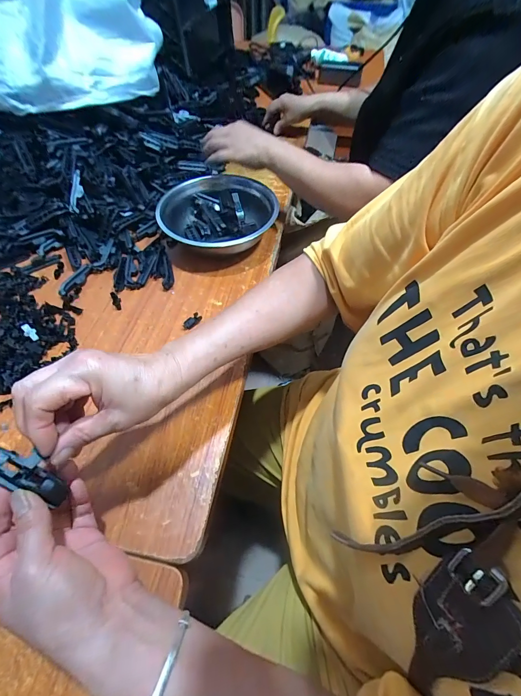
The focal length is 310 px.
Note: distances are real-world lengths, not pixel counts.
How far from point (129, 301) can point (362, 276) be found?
0.36m

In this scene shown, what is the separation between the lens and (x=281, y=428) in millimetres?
498

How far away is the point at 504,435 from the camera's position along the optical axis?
0.17 m

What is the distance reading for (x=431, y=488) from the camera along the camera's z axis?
7.81 inches

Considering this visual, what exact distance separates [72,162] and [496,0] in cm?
63.3

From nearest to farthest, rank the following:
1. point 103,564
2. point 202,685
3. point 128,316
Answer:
point 202,685
point 103,564
point 128,316

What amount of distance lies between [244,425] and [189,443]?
0.567 ft

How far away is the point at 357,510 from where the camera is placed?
244 millimetres

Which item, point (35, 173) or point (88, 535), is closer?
point (88, 535)

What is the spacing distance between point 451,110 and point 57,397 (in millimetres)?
558

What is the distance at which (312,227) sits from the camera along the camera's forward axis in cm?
71.8

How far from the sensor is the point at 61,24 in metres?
0.52

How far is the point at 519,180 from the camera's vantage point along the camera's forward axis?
0.17 m

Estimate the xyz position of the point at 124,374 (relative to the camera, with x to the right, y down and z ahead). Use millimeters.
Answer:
(-109, 21, 252)

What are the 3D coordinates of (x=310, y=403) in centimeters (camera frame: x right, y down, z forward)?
(7.5, 8.3, 47.1)

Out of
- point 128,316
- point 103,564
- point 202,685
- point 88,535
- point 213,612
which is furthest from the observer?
point 213,612

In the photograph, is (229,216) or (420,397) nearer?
(420,397)

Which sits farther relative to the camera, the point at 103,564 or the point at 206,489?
the point at 206,489

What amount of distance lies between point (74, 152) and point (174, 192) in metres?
0.18

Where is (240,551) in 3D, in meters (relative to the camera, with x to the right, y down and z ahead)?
(-0.051, 0.518, 0.803)

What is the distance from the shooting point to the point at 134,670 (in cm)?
19.9

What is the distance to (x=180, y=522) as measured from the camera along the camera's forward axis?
324 millimetres

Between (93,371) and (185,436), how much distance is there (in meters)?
0.16
